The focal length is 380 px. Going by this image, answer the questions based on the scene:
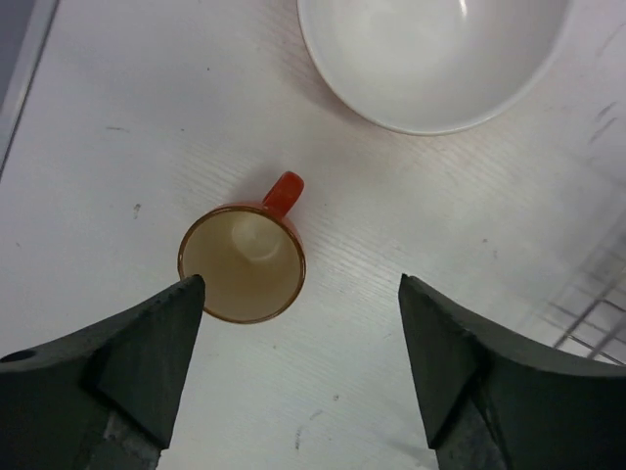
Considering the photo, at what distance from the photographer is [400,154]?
22.7 cm

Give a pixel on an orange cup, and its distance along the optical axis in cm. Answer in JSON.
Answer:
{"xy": [242, 264], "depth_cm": 23.8}

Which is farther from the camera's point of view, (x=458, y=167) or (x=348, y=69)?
(x=458, y=167)

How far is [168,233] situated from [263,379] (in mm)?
124

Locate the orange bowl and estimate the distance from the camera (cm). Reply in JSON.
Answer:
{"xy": [430, 59], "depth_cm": 20.1}

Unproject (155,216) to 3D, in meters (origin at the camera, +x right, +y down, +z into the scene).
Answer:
(-0.104, -0.013, 0.240)

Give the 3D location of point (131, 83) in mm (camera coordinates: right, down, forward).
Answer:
(-107, -88, 216)

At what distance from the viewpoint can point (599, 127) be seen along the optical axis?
0.221m

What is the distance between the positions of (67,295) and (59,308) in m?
0.013

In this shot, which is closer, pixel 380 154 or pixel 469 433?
pixel 469 433

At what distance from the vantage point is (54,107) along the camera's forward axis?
220mm

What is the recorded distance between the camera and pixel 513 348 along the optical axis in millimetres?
81

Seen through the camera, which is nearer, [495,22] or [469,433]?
[469,433]

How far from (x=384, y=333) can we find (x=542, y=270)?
0.366ft

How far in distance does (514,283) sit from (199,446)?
26.5 centimetres

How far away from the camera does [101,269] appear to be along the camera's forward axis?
25.1 cm

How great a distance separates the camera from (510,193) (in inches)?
9.19

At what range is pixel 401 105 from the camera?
0.594 ft

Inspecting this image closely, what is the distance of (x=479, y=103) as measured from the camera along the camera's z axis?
0.174m
